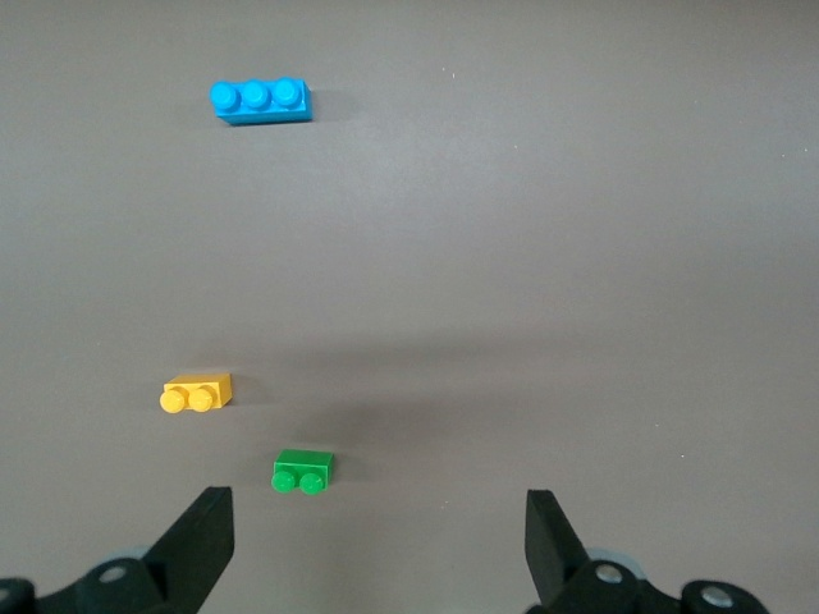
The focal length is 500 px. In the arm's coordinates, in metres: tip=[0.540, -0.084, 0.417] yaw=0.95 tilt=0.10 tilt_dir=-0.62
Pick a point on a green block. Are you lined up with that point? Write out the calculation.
Green block: pixel (305, 470)
Where the gripper would land: (404, 299)
Error right in the picture: about -0.118 m
Error up in the picture: about -0.190 m
Picture right, in the arm's axes = (cos(yaw), sin(yaw)) = (cos(0.95), sin(0.95)) = (0.582, 0.813)
Picture up, in the arm's axes = (-sin(yaw), cos(yaw)) = (-0.813, 0.582)
Move = error right * picture right + error up * picture up = -0.118 * (0.582, 0.813) + (-0.190) * (-0.813, 0.582) = (0.086, -0.207) m
New position = tip + move = (0.540, -0.084) + (0.086, -0.207) = (0.626, -0.291) m
Distance to move = sqrt(0.086^2 + (-0.207)^2) = 0.224 m
Lined up (within 0.02 m)? 0.224 >= 0.02, so no
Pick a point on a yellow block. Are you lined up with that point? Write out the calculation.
Yellow block: pixel (200, 393)
Where the gripper would land: (404, 299)
Error right in the picture: about -0.227 m
Error up in the picture: about -0.093 m
Picture right, in the arm's axes = (cos(yaw), sin(yaw)) = (cos(0.95), sin(0.95)) = (0.582, 0.813)
Picture up, in the arm's axes = (-sin(yaw), cos(yaw)) = (-0.813, 0.582)
Move = error right * picture right + error up * picture up = -0.227 * (0.582, 0.813) + (-0.093) * (-0.813, 0.582) = (-0.057, -0.239) m
New position = tip + move = (0.540, -0.084) + (-0.057, -0.239) = (0.483, -0.323) m
Distance to move = sqrt((-0.057)^2 + (-0.239)^2) = 0.246 m
Lined up (within 0.02 m)? 0.246 >= 0.02, so no
